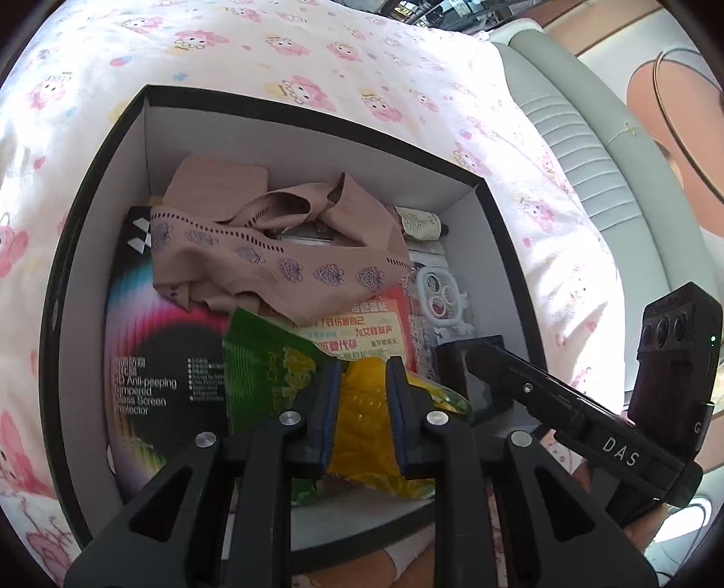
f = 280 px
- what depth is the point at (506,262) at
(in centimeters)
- 22.1 cm
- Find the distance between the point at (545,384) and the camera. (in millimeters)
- 103 mm
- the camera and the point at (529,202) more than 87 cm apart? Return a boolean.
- False
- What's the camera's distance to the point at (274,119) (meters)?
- 0.146 m
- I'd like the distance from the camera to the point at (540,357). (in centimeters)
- 18.8 cm
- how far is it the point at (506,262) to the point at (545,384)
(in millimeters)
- 145 mm
